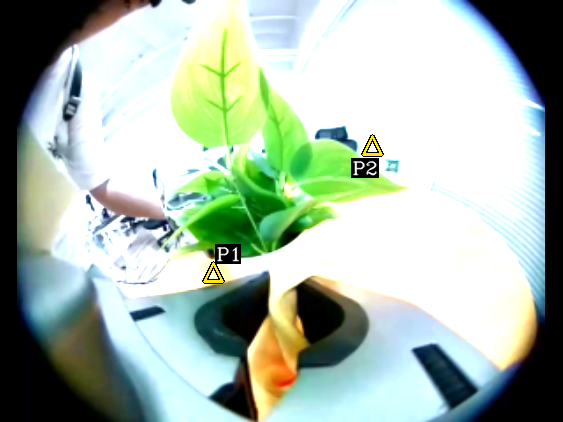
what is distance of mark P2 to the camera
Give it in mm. 847mm
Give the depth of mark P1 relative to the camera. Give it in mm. 190mm
